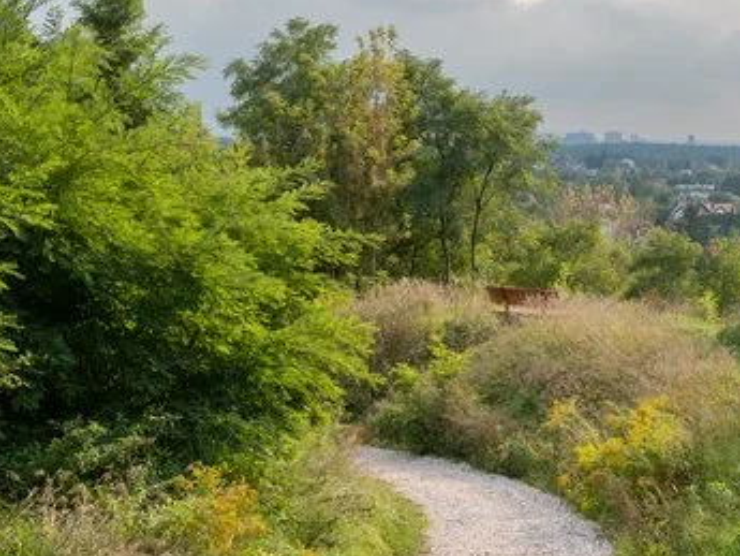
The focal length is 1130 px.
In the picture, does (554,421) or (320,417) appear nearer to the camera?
(320,417)

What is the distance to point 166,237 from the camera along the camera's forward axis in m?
10.7

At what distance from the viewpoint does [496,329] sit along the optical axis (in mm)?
22367

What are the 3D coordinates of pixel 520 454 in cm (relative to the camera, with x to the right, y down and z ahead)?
(228, 266, 1674)

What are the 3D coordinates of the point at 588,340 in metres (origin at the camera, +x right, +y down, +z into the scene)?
(3.79, 1.09, 19.21)

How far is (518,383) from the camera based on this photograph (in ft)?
62.5

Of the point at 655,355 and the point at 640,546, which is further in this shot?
the point at 655,355

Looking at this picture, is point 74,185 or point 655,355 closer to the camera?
point 74,185

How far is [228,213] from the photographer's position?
1173 cm

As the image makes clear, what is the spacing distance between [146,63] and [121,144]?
2.37m

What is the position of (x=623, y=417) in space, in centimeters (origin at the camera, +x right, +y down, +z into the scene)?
(355, 196, 1546)

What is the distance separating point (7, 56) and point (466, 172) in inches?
963

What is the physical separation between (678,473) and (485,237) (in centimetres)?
2694

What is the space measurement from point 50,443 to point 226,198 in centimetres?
306

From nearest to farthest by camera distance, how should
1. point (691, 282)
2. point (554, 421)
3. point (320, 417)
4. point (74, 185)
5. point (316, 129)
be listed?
point (74, 185), point (320, 417), point (554, 421), point (316, 129), point (691, 282)

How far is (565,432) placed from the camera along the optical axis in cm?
1620

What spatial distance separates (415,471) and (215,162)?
6.47 metres

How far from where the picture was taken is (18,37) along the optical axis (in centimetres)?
1220

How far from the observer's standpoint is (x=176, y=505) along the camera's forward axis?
9.71 metres

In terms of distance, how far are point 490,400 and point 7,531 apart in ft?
37.0

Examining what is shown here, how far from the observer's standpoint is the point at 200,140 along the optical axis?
43.3 feet

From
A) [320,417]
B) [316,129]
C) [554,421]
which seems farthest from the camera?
[316,129]

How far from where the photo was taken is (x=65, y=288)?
433 inches
